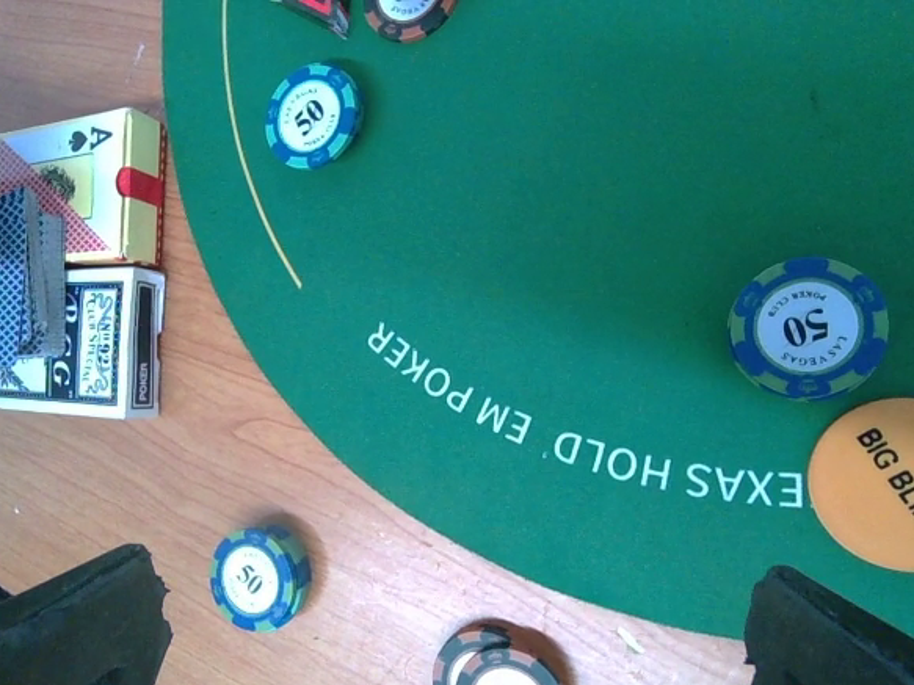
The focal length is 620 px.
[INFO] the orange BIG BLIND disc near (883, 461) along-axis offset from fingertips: 8 cm
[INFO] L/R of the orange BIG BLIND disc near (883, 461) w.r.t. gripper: right
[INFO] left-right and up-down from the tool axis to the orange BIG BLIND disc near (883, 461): right: 12 cm, down: 3 cm
